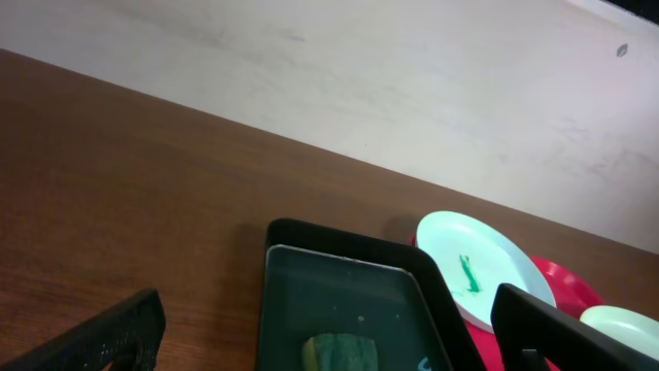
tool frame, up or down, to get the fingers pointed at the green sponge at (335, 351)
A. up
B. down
B.
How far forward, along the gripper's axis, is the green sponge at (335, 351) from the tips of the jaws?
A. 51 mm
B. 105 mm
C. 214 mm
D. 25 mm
B.
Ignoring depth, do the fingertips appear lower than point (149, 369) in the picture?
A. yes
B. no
B.
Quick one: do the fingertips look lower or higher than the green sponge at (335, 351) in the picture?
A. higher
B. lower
A.
